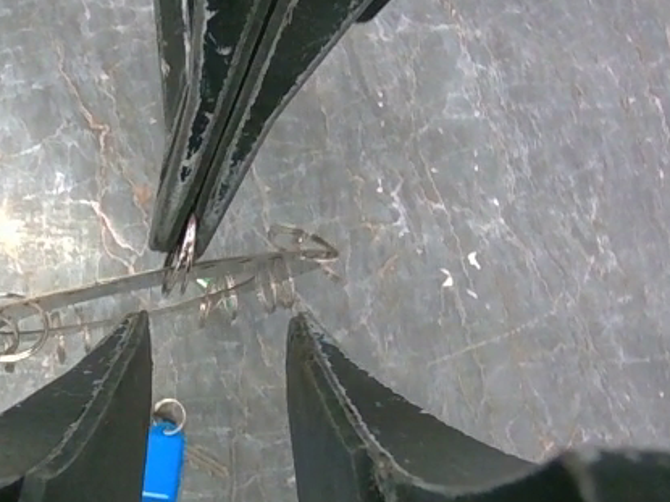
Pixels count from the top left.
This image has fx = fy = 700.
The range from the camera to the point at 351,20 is fourteen centimetres.
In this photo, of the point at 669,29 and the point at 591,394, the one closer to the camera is the point at 591,394.
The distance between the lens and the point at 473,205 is forty-eight centimetres.
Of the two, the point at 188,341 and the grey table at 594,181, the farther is the grey table at 594,181.
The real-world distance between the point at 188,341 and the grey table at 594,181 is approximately thirty-one centimetres.
